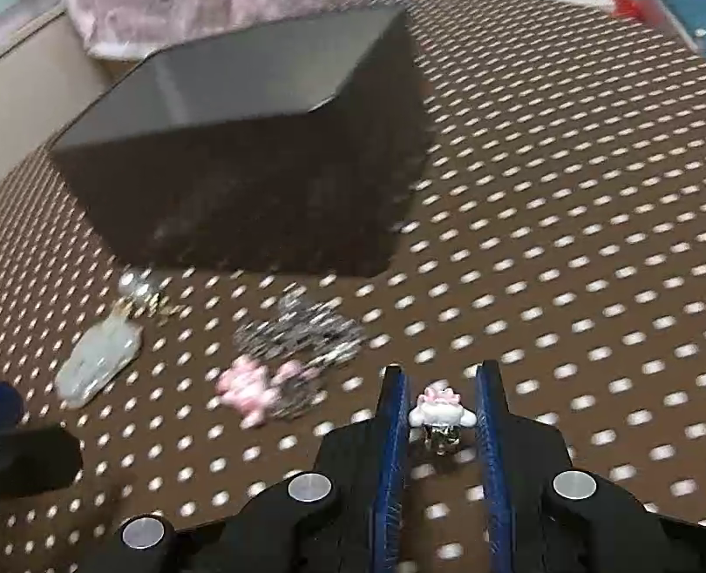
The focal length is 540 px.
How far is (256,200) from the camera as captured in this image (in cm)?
18.2

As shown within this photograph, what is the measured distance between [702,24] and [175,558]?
122.7 cm

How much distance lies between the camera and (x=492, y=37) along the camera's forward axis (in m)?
0.317

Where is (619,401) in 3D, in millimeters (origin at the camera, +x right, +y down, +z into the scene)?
(72, 32, 132)

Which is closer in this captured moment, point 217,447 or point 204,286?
point 217,447

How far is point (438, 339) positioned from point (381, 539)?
98 mm

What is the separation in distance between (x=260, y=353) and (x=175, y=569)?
0.115m

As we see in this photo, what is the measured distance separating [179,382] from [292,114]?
0.101 m

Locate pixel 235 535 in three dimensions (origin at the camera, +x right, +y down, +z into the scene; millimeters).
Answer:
(-18, 36, 72)

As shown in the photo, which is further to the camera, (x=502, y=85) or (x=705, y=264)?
(x=502, y=85)

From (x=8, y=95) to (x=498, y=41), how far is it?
947 millimetres

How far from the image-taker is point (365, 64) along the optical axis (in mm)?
167

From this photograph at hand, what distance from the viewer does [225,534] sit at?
7.2 cm

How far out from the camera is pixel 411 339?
0.556 ft

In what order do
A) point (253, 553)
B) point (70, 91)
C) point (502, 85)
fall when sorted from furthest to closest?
point (70, 91), point (502, 85), point (253, 553)

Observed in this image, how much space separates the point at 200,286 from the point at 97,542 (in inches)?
4.36

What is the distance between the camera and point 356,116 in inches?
6.40

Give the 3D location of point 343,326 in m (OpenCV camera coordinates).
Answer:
(-0.003, 0.013, 0.178)

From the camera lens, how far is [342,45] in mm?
181

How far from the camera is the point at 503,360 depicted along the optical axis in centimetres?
15.4

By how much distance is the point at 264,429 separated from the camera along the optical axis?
161 mm

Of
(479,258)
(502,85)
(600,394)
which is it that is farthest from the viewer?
(502,85)

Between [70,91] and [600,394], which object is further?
[70,91]
